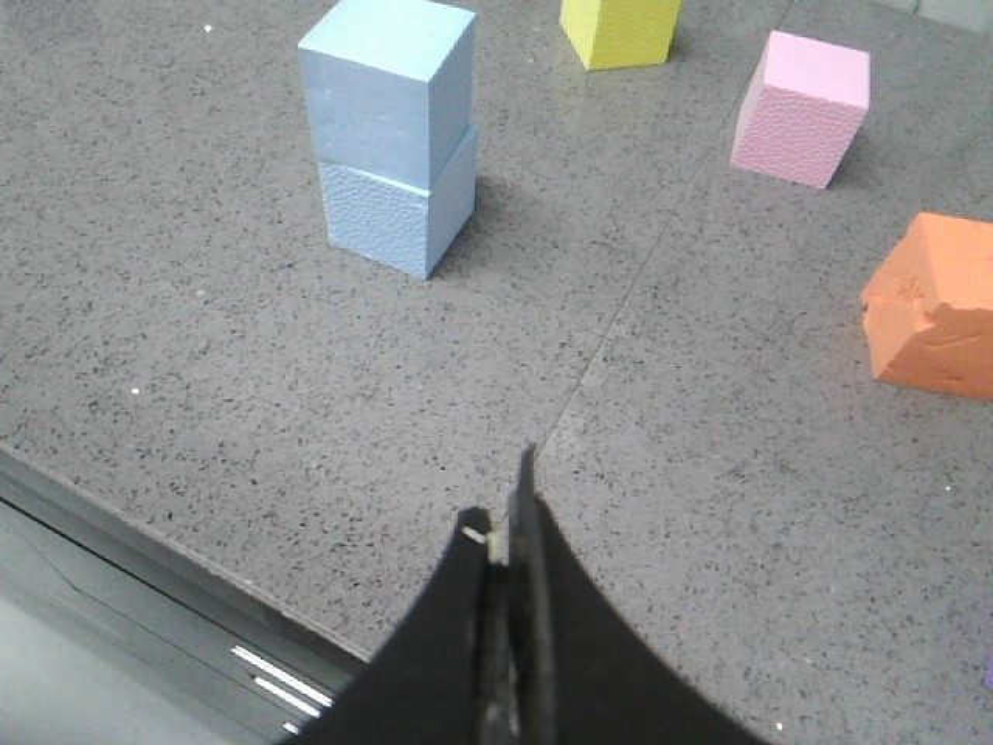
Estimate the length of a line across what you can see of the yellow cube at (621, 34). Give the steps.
Physical size ~ 7.4 cm
Edges: (567, 34), (672, 34)
Size in pixels = 672 - 567 = 105 px
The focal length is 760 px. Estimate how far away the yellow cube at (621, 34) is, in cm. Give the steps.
Depth = focal length * physical size / size in pixels = 760 * 7.4 / 105 = 53.6 cm
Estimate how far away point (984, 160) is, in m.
0.51
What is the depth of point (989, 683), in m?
0.30
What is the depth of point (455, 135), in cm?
37.2
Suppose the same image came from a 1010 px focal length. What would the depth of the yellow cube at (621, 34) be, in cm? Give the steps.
Depth = focal length * physical size / size in pixels = 1010 * 7.4 / 105 = 71.2 cm
